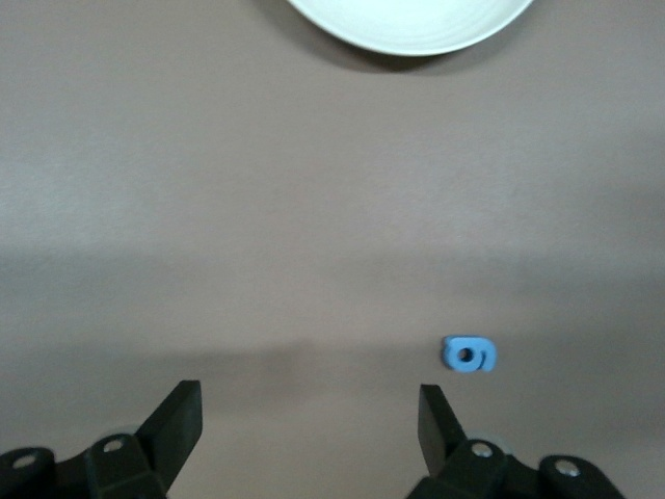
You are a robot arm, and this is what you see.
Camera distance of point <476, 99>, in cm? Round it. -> I'd estimate 26cm.
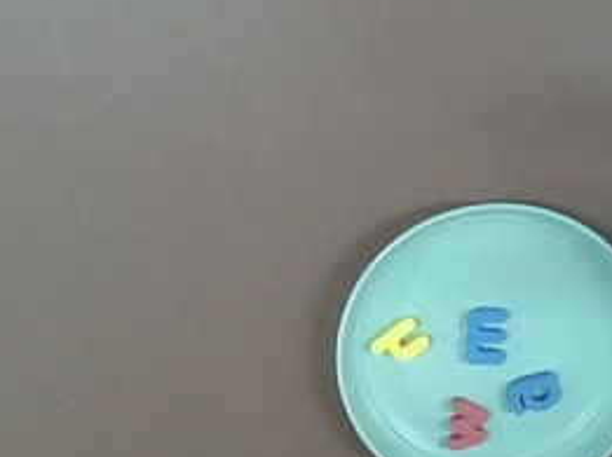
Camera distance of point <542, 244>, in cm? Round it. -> I'd estimate 57cm.
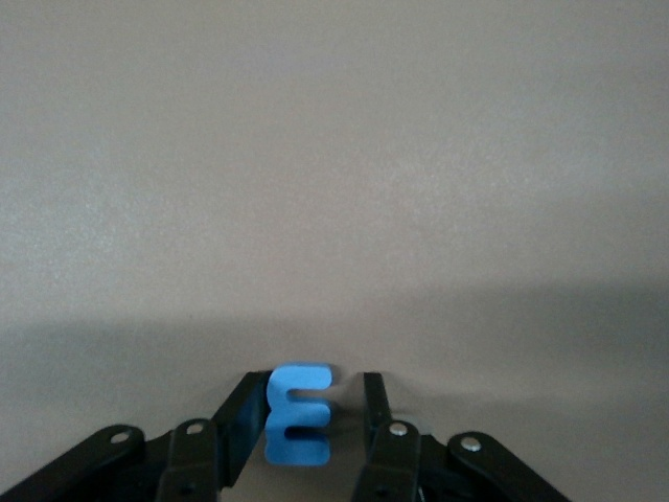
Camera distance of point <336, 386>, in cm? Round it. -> I'd estimate 15cm.
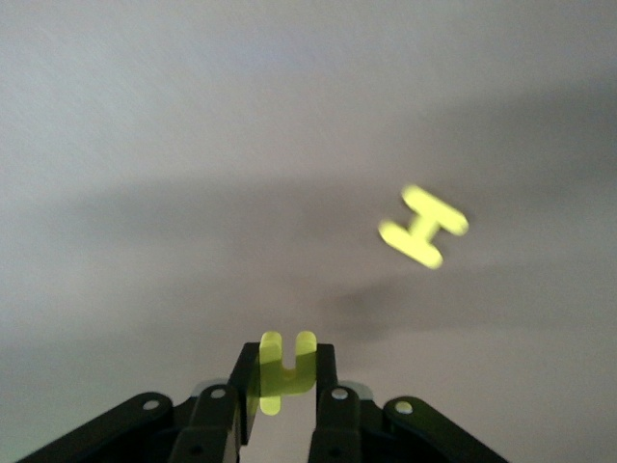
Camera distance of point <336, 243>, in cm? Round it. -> I'd estimate 19cm.
